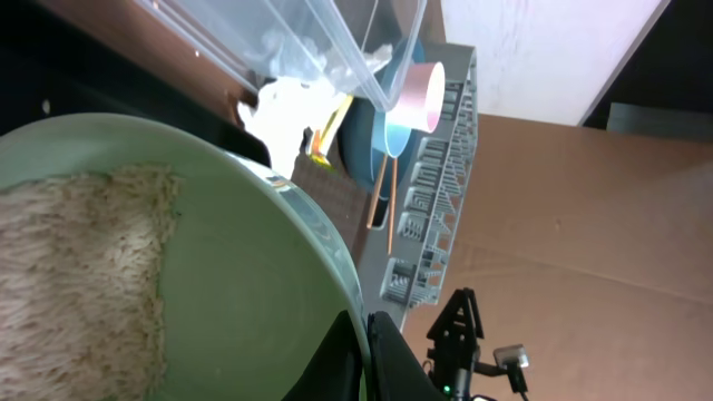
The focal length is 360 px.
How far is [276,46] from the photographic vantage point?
0.196 metres

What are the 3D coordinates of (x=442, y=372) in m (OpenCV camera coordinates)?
(0.118, 0.241, 0.506)

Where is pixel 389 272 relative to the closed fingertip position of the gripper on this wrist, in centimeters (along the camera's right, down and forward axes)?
(4.6, 7.2, 44.4)

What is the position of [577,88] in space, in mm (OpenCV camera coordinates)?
(546, -282, 896)

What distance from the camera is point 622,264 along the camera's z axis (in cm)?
98.2

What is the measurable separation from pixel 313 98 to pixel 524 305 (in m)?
0.994

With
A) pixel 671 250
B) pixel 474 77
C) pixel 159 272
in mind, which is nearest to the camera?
pixel 159 272

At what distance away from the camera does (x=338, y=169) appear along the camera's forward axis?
424 mm

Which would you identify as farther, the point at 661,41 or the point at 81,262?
the point at 661,41

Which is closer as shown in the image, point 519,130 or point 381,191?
point 381,191

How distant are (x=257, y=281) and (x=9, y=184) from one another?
70mm

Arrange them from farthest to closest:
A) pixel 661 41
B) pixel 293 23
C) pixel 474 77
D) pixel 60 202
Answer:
pixel 661 41 → pixel 474 77 → pixel 293 23 → pixel 60 202

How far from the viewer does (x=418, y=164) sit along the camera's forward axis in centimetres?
55.3

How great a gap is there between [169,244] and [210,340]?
37 millimetres

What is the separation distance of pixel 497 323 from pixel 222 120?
105.7 cm

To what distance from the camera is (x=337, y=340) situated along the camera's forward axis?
74 mm

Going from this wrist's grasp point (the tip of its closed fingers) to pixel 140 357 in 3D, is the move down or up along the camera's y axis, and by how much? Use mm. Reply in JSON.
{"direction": "down", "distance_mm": 21}

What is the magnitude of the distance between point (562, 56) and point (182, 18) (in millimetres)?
833

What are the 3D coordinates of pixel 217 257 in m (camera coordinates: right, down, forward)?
(-0.047, 0.019, 0.120)

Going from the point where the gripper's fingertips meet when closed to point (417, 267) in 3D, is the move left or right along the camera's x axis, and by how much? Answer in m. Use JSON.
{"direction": "right", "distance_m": 0.086}

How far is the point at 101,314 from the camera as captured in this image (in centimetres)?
11.6

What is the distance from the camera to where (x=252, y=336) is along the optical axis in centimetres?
12.5

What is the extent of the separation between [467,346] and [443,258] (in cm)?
52.7

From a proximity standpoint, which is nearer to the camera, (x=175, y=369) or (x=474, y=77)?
(x=175, y=369)

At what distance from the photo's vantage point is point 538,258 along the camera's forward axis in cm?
105.0

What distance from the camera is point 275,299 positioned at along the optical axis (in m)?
0.118

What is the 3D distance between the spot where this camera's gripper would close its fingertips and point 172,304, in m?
0.073
